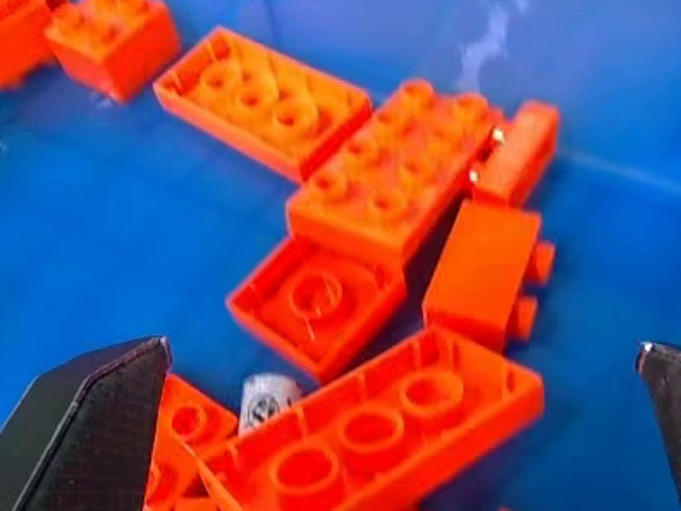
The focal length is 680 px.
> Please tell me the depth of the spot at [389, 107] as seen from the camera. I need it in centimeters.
about 18.1 cm
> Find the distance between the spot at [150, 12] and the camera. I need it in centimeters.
about 22.2 cm
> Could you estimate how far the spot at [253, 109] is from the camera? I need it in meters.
about 0.196 m
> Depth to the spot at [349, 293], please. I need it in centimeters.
about 16.7 cm
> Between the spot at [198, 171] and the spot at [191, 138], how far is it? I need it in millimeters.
about 14 mm
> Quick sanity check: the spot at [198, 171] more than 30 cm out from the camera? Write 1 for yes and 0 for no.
0
